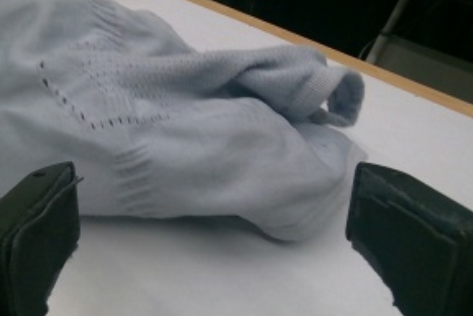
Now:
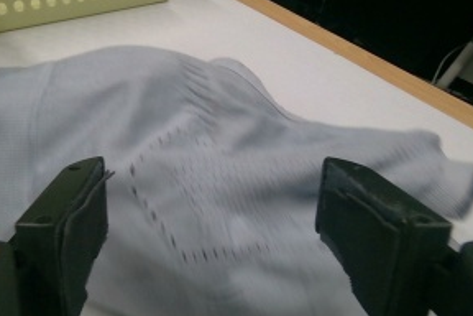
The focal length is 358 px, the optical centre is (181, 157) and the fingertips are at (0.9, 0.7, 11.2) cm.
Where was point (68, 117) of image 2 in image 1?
out of view
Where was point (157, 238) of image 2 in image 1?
[68, 116]
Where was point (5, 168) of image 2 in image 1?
out of view
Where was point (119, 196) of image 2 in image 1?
[32, 89]
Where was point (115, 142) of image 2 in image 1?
[26, 47]
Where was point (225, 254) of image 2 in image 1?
[130, 122]
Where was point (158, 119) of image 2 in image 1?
[67, 34]
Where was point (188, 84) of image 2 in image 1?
[96, 12]
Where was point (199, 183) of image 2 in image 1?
[103, 70]
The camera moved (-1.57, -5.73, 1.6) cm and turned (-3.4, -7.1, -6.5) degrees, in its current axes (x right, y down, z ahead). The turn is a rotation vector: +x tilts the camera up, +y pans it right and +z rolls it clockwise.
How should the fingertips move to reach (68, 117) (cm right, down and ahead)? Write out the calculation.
Match in image 1: out of view, so can't triangulate
Estimated depth ~ 15.1 cm
Right of the camera = (x - centre x) * depth / focal length = (68 - 181) * 15.1 / 358 = -4.8 cm
Down from the camera = (y - centre y) * depth / focal length = (117 - 157) * 15.1 / 358 = -1.7 cm
Offset = (right, down, depth) - fingertips = (-4.8, -1.7, 15.1) - (0.9, 0.7, 11.2) = (-5.7, -2.4, 3.9) cm
If I closed now, would that point be between the fingertips? no
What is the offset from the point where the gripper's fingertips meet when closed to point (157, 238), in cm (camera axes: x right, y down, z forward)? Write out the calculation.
Match in image 1: (68, 116)
Lens distortion: small
Without the rotation = (68, 116) rotated by (3.4, 7.1, 6.5) degrees = (121, 86)
Shift in y = 86 - 238 = -152 px
Pixels from centre = 86 - 157 = -71 px
Depth = (focal length * move down - pixels from centre * move ahead) / shift = (358 * (-5.73) - (-71) * 1.6) / (-152) = (-2051.34 - (-113.6)) / (-152) = -1937.74 / (-152) = 12.7 cm
Right of the camera = (x - centre x) * depth / focal length = (157 - 181) * 12.7 / 358 = -0.9 cm
Down from the camera = (y - centre y) * depth / focal length = (238 - 157) * 12.7 / 358 = 2.9 cm
Offset = (right, down, depth) - fingertips = (-0.9, 2.9, 12.7) - (0.9, 0.7, 11.2) = (-1.8, 2.2, 1.5) cm
If I closed now, would that point be between the fingertips? no
